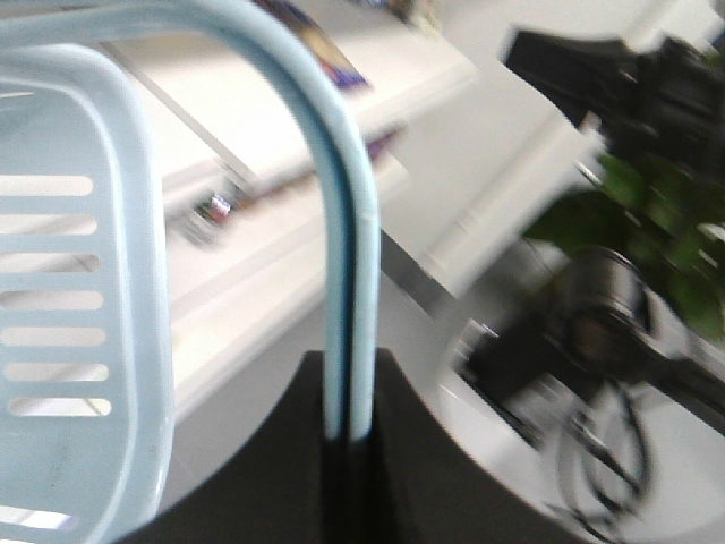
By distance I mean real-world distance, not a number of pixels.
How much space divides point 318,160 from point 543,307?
424mm

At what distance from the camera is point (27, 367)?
264mm

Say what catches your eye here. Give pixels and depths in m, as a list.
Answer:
- thin light blue loop handle (346, 227): 0.088 m

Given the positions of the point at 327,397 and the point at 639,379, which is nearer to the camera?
the point at 327,397

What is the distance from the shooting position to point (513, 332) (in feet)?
1.60

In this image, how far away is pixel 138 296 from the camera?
0.26m

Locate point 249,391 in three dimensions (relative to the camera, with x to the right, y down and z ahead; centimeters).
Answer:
(-22.3, 31.8, 123.5)

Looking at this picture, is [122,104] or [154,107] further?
[154,107]

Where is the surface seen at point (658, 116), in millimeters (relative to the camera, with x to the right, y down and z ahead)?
(189, -81, 345)

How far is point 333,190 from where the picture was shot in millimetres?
88

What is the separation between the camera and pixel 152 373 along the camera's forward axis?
0.26 metres

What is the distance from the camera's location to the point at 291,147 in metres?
0.65

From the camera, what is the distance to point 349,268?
9.1cm

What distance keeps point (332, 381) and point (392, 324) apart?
5.004 feet

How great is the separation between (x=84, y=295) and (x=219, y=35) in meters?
0.20

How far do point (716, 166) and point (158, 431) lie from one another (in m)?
0.35

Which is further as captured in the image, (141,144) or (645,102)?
(645,102)

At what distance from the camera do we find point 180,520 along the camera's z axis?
0.199 ft
